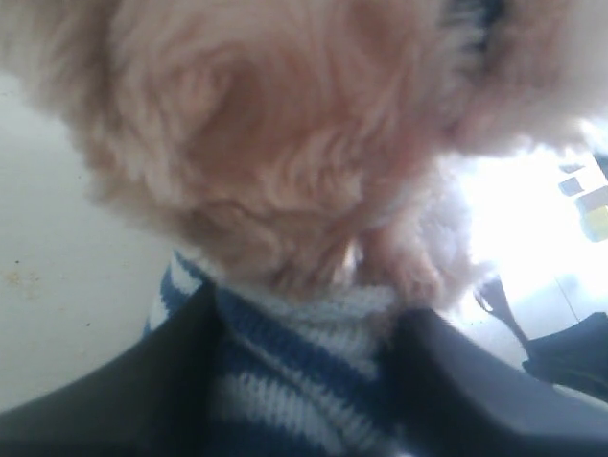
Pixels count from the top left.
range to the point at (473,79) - 8.1 cm
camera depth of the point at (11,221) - 24.5 cm
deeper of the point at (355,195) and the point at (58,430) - the point at (355,195)
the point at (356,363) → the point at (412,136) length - 4.4 cm
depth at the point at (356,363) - 9.3 cm
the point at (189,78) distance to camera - 7.8 cm
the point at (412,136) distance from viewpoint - 8.3 cm
